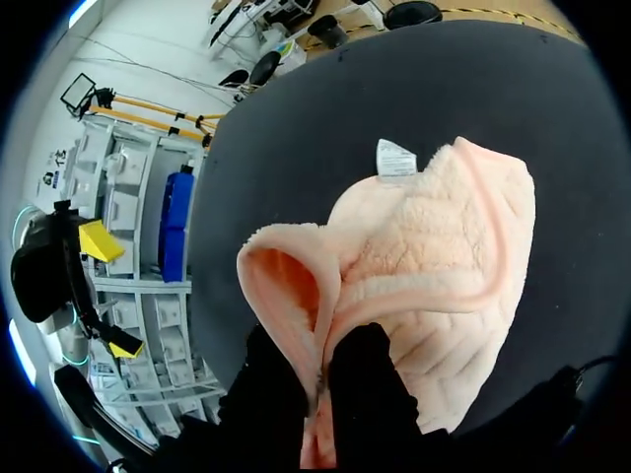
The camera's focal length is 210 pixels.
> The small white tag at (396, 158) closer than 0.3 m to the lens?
yes
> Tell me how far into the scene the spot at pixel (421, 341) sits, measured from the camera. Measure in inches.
around 4.1 in
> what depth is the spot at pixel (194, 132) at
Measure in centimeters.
around 136.6 cm
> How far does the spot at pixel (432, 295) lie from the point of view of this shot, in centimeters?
around 9.9 cm
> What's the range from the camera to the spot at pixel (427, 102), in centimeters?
around 13.8 cm
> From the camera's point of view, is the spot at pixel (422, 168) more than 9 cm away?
yes
